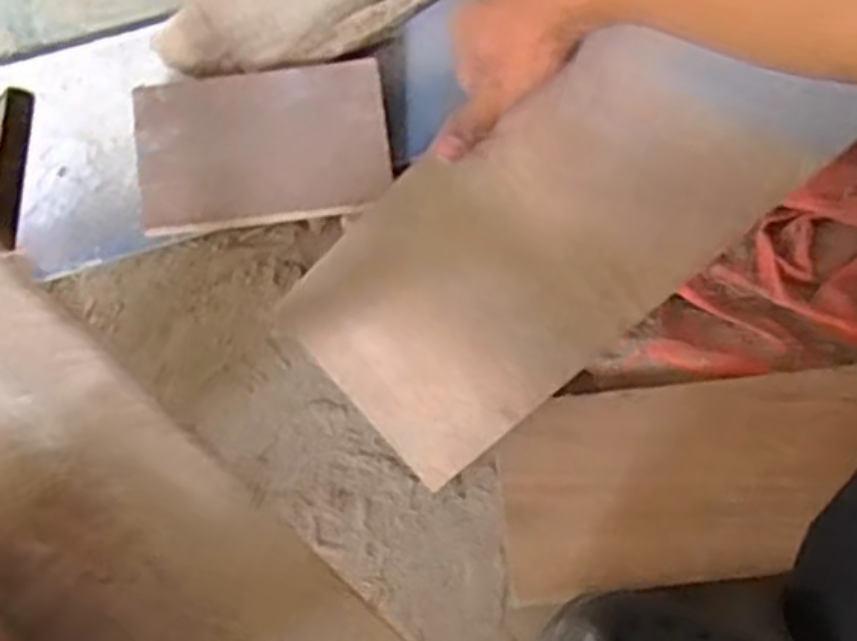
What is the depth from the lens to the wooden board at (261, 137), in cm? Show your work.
Opposite edges: (137, 163), (389, 134)
Physical span parallel to the image plane ≈ 20.4 cm
Span in the image = √((389 − 137)² + (163 − 134)²) = 254 px
Focal length ≈ 930 px
Depth = focal length × physical span / span in the image = 930 × 20.4 / 254 = 74.7 cm
